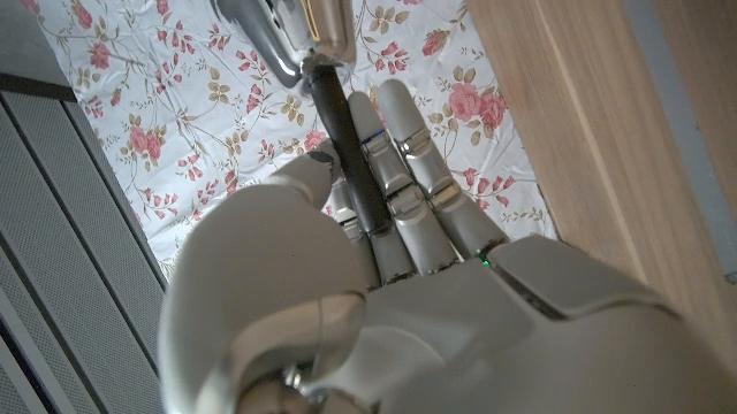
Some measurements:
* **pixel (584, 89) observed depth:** 26 centimetres
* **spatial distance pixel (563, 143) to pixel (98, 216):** 167 centimetres
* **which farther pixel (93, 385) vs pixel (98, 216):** Pixel (98, 216)
